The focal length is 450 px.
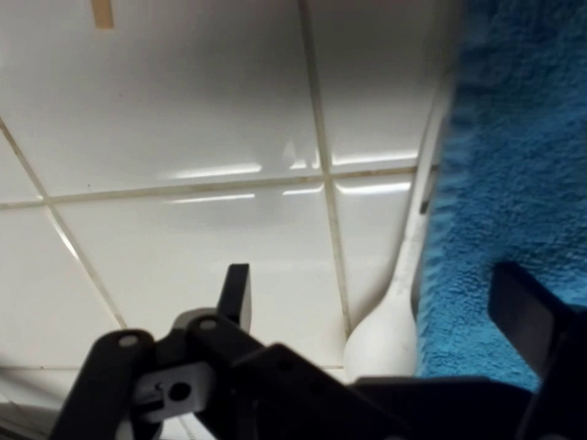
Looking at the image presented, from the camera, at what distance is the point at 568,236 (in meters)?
0.15

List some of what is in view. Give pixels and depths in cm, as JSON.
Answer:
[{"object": "white spoon", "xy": [407, 268], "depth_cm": 17.6}, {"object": "blue towel", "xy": [481, 202], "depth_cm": 15.0}]

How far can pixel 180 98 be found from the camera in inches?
5.57

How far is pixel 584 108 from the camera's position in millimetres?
127

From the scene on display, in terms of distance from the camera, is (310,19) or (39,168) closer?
(310,19)

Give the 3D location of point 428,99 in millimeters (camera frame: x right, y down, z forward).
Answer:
(40, -35, 133)

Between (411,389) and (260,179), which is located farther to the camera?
(260,179)

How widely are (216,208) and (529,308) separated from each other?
0.11 metres

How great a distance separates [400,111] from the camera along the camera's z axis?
13.6cm

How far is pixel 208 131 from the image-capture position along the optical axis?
0.15 m

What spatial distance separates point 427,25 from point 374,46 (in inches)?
0.57

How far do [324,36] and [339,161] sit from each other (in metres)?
0.04

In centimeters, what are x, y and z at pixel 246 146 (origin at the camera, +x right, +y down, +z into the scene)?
(-1.6, -2.4, 15.0)

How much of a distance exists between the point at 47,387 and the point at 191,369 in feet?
0.69

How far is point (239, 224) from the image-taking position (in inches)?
6.76

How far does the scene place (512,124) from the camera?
13.3 cm

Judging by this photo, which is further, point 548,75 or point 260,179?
point 260,179

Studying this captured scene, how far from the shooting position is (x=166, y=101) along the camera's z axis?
0.14 m
